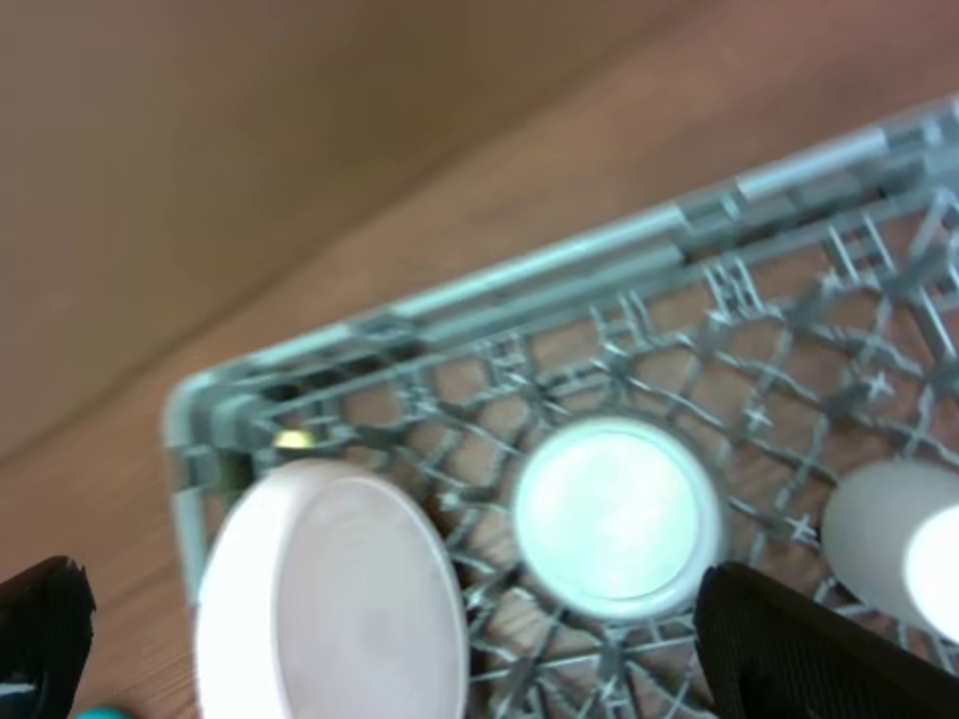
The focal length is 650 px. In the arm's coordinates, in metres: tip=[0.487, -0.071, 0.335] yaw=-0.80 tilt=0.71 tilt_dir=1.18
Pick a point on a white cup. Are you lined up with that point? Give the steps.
White cup: pixel (928, 538)
Going straight down, the gripper lands at: (555, 525)
Offset right in the image ≈ 0.145 m
Offset up in the image ≈ -0.001 m
Image right, in the arm's axes = (cos(yaw), sin(yaw)) = (cos(-0.80), sin(-0.80)) = (0.697, -0.717)
Image up, in the arm's axes = (-sin(yaw), cos(yaw)) = (0.717, 0.697)
Move = offset right × image right + offset up × image up = 0.145 × (0.697, -0.717) + (-0.001) × (0.717, 0.697) = (0.100, -0.105) m
Goal = tip + move = (0.487, -0.071) + (0.100, -0.105) = (0.587, -0.176) m
Distance to move = √(0.100² + (-0.105)²) = 0.145 m
Lined up (within 0.02 m)? 0.145 ≥ 0.02, so no
